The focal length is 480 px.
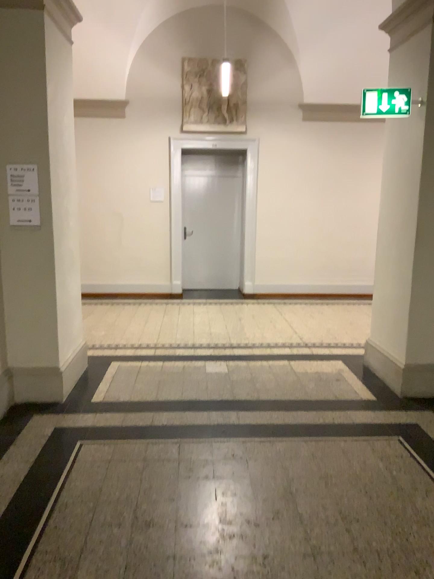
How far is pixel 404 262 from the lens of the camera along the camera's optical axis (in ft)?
13.0

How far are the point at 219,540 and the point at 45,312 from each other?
214 centimetres

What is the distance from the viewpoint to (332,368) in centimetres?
432

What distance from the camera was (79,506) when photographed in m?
2.37

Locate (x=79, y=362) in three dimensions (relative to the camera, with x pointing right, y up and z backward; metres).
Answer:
(-1.23, -0.70, -4.31)

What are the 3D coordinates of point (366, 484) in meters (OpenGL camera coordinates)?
(0.81, -1.08, -2.59)

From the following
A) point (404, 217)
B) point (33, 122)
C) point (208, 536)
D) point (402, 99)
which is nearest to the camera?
point (208, 536)

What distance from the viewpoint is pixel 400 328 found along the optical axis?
388cm

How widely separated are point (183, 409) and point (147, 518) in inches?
46.7

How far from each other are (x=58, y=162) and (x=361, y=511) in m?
2.93

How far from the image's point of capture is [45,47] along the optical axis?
329cm

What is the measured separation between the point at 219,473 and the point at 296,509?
1.60 ft

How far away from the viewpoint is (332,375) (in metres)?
4.15

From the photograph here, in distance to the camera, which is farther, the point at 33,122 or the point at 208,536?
the point at 33,122

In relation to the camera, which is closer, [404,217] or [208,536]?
[208,536]

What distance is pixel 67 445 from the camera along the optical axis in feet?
9.71

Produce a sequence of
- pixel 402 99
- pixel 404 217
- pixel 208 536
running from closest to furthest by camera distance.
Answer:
pixel 208 536
pixel 402 99
pixel 404 217

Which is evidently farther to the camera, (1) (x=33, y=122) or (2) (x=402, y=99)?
(2) (x=402, y=99)

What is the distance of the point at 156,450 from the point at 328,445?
106 centimetres

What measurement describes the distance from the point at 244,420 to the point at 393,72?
2938 millimetres

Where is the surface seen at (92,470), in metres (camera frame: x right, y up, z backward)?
(-0.69, -1.05, -2.69)

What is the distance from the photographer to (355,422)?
10.8 feet

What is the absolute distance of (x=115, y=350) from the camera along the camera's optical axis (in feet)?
15.7
